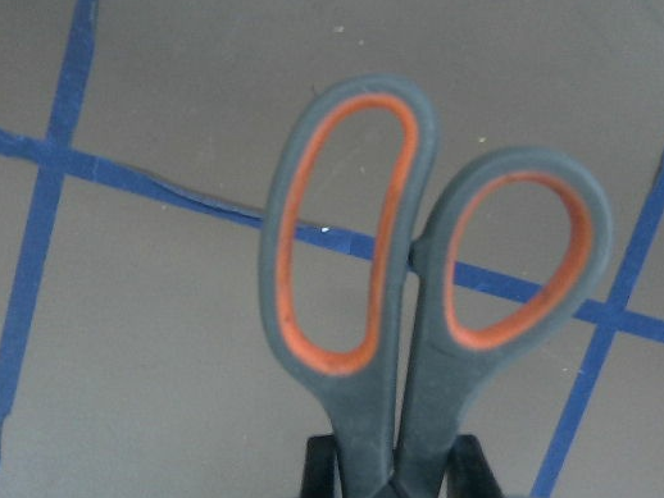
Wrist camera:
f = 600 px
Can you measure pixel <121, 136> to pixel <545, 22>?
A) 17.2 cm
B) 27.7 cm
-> A) 17.2 cm
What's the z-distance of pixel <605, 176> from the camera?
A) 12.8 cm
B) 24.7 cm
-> B) 24.7 cm
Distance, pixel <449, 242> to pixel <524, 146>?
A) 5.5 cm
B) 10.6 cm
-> B) 10.6 cm
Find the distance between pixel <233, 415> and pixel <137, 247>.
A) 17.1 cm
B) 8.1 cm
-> B) 8.1 cm
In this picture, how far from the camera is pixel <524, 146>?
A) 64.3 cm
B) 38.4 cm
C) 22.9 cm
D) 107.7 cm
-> C) 22.9 cm
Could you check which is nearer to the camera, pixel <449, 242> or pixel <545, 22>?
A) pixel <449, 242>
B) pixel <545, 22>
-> A) pixel <449, 242>
